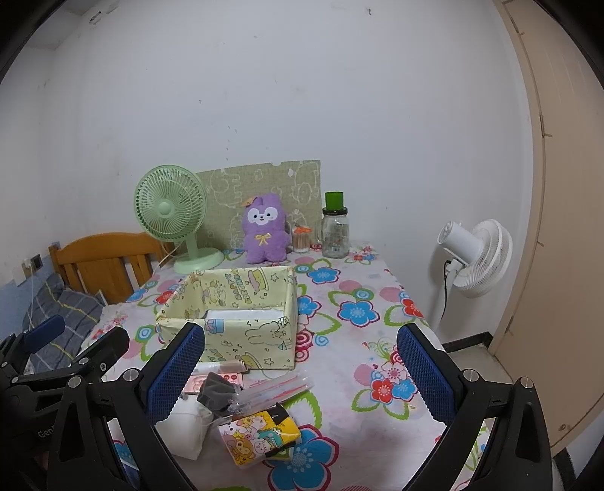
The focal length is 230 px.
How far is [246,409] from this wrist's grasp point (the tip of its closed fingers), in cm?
15.9

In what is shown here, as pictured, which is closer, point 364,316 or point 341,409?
point 341,409

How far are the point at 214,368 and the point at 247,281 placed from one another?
0.569 ft

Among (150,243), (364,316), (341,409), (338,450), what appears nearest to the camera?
(338,450)

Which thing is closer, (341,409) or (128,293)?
(341,409)

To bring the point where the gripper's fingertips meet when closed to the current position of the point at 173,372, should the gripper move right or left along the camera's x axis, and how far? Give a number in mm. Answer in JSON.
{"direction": "left", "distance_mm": 51}

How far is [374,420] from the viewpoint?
8.70 inches

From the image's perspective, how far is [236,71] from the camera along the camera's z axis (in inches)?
22.26

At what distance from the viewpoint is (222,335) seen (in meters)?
0.281

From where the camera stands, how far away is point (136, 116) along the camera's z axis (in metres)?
0.592

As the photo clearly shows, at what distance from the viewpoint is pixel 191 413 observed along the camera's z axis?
21.0 cm

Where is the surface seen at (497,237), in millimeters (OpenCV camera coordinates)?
(623, -67, 536)

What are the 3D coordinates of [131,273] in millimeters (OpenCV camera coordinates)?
(-745, 65, 830)

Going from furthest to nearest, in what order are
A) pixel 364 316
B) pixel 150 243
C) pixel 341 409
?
pixel 150 243, pixel 364 316, pixel 341 409

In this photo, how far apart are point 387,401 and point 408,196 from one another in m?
0.695

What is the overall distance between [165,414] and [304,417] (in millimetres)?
230

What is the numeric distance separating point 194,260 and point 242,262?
15.4 centimetres

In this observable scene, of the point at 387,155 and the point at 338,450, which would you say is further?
the point at 387,155

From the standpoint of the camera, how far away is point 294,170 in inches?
28.06

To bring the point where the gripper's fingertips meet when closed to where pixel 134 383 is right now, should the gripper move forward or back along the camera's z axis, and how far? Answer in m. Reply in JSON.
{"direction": "back", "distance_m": 0.072}

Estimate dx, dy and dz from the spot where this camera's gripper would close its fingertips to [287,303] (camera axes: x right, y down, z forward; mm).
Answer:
(-18, 23, 178)

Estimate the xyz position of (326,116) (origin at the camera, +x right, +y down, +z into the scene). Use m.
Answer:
(0.084, -0.455, 0.642)

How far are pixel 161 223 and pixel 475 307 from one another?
140.7 cm

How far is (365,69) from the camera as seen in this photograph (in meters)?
0.567

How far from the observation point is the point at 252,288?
0.420 meters

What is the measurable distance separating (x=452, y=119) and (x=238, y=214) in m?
0.881

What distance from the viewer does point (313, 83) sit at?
0.594 metres
